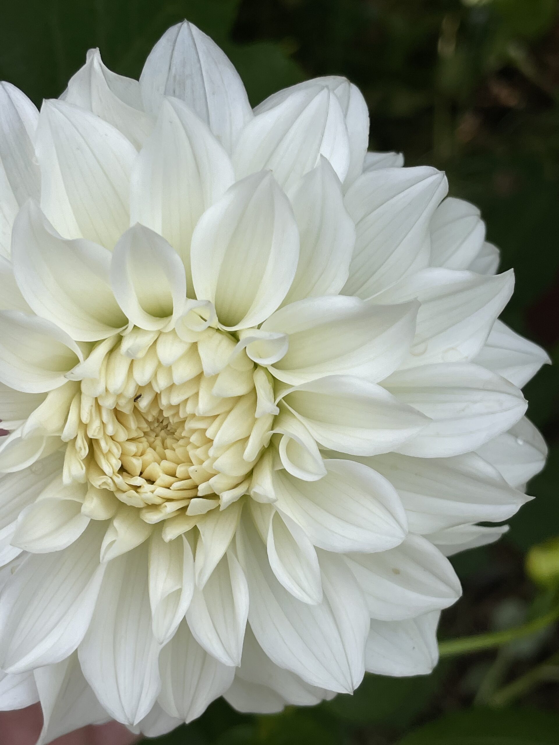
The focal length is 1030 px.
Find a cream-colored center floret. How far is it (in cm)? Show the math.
Pixel: (168, 422)
Edges: (67, 446), (273, 397)
Size in the image = √((273 - 67)² + (446 - 397)²) = 212 px
True size ≈ 4.1 cm
Distance from the camera = focal length · true size / size in the image = 1030 · 4.1 / 212 = 19.9 cm
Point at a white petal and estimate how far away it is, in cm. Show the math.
Pixel: (178, 177)
Edges: (185, 106), (188, 289)
Size in the image = √((188 - 185)² + (289 - 106)²) = 183 px
True size ≈ 3.4 cm
Distance from the camera = focal length · true size / size in the image = 1030 · 3.4 / 183 = 19.1 cm
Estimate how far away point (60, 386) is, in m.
0.20
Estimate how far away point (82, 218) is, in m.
0.20
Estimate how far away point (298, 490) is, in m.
0.21
